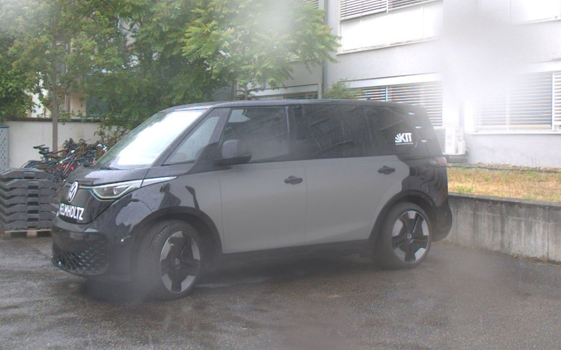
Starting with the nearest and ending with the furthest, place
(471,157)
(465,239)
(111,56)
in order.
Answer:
(465,239), (471,157), (111,56)

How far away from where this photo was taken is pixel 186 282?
7138 mm

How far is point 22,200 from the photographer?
419 inches

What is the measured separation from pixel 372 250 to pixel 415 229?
0.62m

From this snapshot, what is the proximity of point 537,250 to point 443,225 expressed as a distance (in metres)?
1.20

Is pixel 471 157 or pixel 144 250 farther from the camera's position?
pixel 471 157

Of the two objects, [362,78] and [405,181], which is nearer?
[405,181]

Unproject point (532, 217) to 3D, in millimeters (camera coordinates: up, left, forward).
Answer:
(-490, -3059, 9165)

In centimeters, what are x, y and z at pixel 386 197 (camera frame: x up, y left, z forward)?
(-23, -119, 836)

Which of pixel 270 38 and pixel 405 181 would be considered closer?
pixel 405 181

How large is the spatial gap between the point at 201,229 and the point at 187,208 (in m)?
0.29

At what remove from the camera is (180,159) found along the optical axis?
712 centimetres

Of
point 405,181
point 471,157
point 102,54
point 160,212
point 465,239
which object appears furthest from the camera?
point 102,54

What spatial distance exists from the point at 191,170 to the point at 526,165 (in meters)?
10.7

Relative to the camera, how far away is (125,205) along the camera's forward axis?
683 cm

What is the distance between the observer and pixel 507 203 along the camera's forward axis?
953 centimetres

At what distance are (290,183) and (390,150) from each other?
4.69 ft

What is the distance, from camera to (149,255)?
6.87 metres

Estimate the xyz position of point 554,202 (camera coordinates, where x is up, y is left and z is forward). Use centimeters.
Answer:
(-31, -329, 905)

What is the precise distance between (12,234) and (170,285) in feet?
16.2

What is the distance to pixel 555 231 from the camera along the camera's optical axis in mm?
8902

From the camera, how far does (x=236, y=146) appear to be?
24.0ft

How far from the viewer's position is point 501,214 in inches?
378
